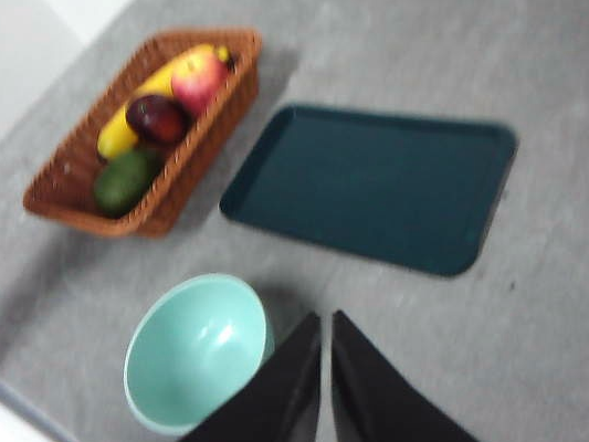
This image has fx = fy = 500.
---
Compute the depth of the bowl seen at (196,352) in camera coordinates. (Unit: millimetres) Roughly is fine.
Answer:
431 mm.
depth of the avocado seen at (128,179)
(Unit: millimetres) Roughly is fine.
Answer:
520 mm.
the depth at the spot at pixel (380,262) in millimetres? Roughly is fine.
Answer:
421 mm.
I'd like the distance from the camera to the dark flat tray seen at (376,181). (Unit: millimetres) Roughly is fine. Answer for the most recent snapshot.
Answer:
467 mm.
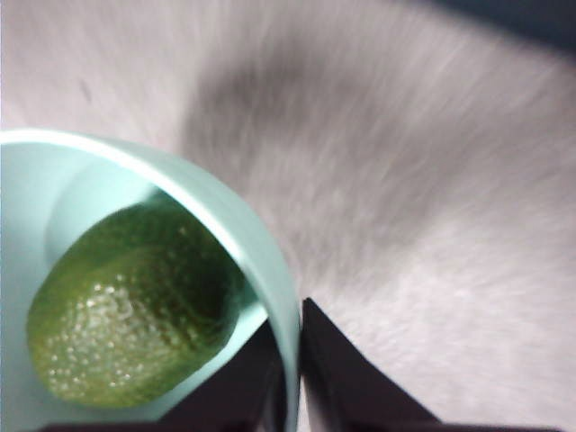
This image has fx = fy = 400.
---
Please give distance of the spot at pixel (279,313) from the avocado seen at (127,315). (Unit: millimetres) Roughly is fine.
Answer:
47 mm.
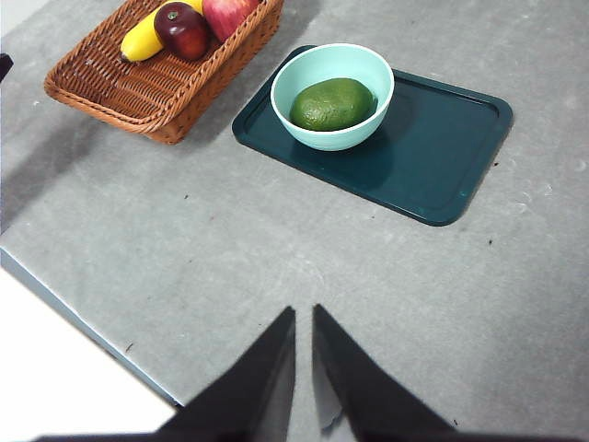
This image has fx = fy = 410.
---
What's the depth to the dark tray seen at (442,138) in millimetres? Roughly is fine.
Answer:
421 mm.
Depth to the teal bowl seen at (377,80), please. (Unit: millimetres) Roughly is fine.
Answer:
415 mm.
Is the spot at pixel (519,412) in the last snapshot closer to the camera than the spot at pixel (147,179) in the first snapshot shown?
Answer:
Yes.
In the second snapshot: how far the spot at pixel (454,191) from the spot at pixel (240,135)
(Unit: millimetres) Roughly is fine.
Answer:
95 mm.
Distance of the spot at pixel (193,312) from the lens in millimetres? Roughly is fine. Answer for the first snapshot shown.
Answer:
428 mm.
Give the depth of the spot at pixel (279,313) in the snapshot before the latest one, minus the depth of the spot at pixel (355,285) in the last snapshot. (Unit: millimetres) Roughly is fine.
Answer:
-263 mm.
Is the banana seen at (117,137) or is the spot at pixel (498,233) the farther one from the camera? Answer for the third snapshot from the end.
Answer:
The banana seen at (117,137).
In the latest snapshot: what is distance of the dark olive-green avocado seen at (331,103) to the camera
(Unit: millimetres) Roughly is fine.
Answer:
399 mm.
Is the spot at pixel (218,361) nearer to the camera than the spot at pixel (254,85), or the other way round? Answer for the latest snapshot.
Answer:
The spot at pixel (218,361).
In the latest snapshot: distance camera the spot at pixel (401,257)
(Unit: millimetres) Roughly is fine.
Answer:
368 mm.
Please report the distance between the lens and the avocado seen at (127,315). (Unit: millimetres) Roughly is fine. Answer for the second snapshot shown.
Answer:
116 mm.
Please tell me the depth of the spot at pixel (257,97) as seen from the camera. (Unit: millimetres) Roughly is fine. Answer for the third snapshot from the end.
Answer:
610 mm.
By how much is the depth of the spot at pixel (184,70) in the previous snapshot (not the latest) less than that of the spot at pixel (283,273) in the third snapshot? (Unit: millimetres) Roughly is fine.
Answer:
197 mm.
